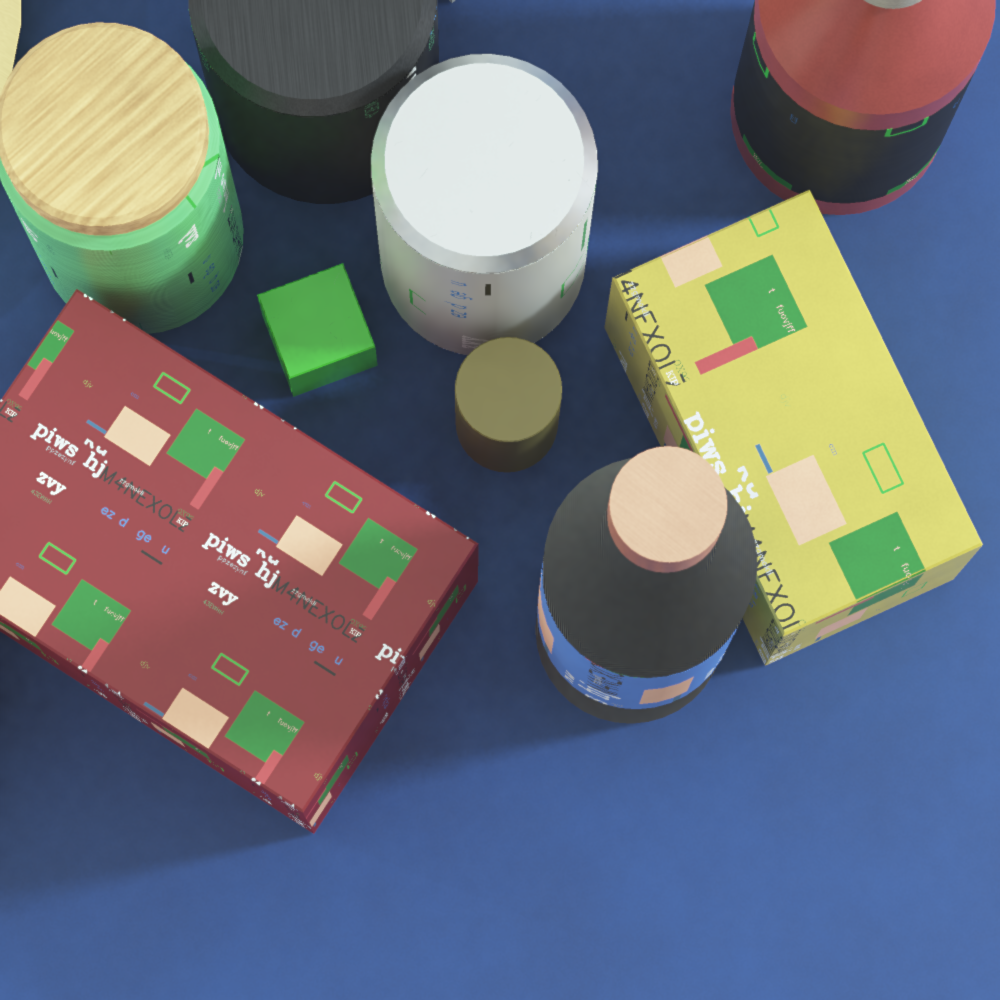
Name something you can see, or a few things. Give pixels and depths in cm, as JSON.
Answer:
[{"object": "box", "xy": [212, 562], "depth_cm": 107.6}, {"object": "cylinder", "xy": [507, 404], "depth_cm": 110.9}]

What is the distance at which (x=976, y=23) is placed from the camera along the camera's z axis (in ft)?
3.463

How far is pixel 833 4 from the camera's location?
103.8 cm

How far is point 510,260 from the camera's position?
1047mm

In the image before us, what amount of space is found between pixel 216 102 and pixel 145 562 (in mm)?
148

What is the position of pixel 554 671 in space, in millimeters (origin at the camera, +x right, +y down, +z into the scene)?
(17, 53, 1119)

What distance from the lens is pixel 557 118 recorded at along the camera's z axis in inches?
41.46

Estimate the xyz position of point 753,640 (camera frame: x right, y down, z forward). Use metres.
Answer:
(0.080, 0.045, 1.148)

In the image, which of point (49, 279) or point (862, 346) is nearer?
point (862, 346)

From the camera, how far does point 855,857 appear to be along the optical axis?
3.734 ft

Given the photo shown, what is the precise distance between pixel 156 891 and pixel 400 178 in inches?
9.66

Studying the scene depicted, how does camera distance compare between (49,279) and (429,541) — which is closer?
(429,541)

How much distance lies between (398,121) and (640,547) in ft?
0.627

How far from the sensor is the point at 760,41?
3.525ft

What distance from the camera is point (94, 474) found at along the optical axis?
3.544 ft

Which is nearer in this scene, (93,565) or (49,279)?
(93,565)

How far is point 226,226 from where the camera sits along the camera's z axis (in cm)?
111.2

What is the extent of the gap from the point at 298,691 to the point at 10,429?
11.7 cm
